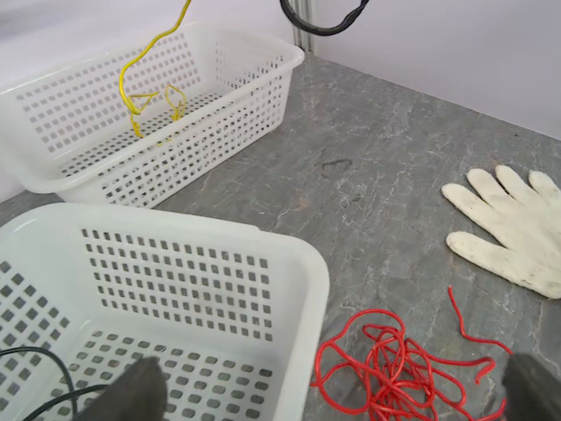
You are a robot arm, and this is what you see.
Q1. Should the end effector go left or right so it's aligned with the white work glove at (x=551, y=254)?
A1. Right.

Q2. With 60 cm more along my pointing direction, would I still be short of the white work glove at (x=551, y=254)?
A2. Nope.

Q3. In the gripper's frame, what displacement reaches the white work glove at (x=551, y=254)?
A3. Right: 22.4 cm, down: 15.5 cm and forward: 23.3 cm.

